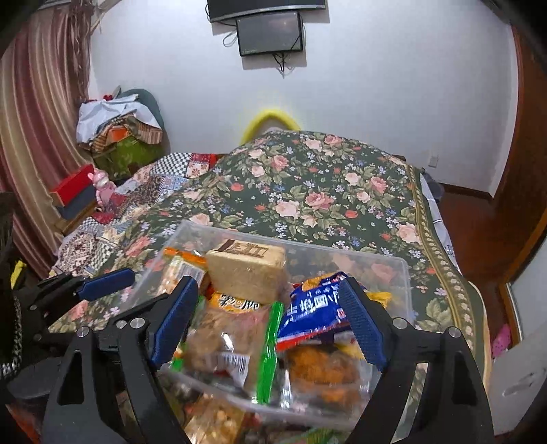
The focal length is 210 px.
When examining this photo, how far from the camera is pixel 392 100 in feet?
3.387

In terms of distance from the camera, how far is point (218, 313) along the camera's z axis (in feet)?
0.524

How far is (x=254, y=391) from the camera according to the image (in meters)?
0.113

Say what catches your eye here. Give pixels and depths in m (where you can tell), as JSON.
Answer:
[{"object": "clear plastic bin", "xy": [386, 263]}, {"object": "tan wrapped bread block", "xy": [248, 273], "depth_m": 0.192}, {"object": "blue snack bag", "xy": [316, 311], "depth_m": 0.155}, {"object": "barcode", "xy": [195, 274]}, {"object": "peanut pack", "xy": [212, 420]}]

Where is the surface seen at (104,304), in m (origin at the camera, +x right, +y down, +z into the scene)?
(-0.255, 0.122, 0.243)

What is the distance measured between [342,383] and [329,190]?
417 millimetres

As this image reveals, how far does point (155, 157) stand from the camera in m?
1.427

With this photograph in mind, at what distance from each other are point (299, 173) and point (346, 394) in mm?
479

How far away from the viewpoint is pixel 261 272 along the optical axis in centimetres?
18.7

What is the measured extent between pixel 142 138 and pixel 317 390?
1685mm

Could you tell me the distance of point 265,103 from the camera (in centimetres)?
125.7

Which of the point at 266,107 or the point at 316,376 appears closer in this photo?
the point at 316,376

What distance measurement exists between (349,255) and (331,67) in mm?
1340

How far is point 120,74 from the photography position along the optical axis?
113.1 cm

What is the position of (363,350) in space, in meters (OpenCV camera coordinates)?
(0.041, 0.053, 0.072)

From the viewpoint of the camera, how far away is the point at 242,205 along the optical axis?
0.444 metres

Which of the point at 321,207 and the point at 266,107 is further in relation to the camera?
the point at 266,107

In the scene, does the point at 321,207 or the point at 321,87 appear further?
the point at 321,87
